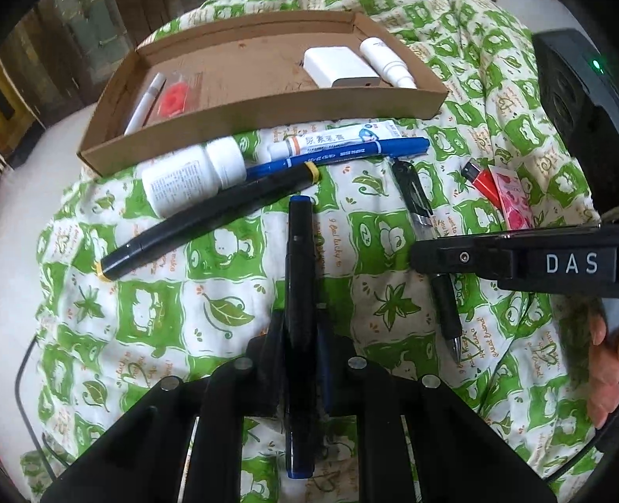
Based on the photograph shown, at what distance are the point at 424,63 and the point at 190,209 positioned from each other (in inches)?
9.16

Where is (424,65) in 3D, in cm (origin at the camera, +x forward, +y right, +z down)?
(15.6, 10.9, -17.1)

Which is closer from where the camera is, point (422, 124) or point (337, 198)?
point (337, 198)

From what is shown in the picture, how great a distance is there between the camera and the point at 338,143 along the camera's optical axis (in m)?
0.15

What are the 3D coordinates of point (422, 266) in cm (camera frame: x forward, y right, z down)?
(12.3, 6.2, 0.8)

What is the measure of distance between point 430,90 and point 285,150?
129 mm

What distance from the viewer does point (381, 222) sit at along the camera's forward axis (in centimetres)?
13.9

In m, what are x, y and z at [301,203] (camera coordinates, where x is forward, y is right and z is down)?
(0.131, -0.004, -0.026)

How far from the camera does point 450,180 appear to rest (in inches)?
6.20

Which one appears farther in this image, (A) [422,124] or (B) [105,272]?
(A) [422,124]

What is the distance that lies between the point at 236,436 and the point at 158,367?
0.251ft

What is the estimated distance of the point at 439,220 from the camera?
14.4cm

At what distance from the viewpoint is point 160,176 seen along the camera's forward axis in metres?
0.11

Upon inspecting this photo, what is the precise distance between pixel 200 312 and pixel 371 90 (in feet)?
0.57

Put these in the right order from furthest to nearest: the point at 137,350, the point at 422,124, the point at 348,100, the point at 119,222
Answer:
the point at 422,124 > the point at 348,100 > the point at 119,222 > the point at 137,350

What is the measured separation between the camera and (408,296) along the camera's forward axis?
12.3cm

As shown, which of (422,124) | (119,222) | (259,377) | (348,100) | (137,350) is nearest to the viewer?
(259,377)

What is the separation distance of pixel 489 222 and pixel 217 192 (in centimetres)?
18.6

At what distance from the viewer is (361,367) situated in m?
0.07

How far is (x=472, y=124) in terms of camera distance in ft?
0.58

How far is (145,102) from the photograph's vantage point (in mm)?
153

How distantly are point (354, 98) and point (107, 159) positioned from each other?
0.18m

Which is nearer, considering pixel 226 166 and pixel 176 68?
pixel 226 166
